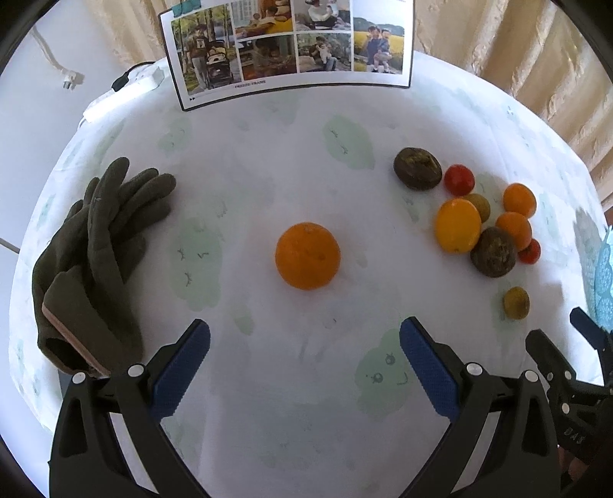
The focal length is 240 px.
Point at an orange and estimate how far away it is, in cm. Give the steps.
Position in the image: (307, 256)
Endpoints: (292, 226), (322, 286)
Size in the image = sqrt((322 - 292)^2 + (286 - 226)^2) = 67 px
Real size: about 3.8 cm
Distance = focal length * real size / size in the image = 240 * 3.8 / 67 = 13.6 cm
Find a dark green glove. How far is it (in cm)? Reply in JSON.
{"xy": [109, 336], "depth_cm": 11.3}
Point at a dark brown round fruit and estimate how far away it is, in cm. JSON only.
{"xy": [418, 170], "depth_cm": 16.3}
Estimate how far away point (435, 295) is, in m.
0.148
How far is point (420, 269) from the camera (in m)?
0.155
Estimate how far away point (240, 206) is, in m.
0.175
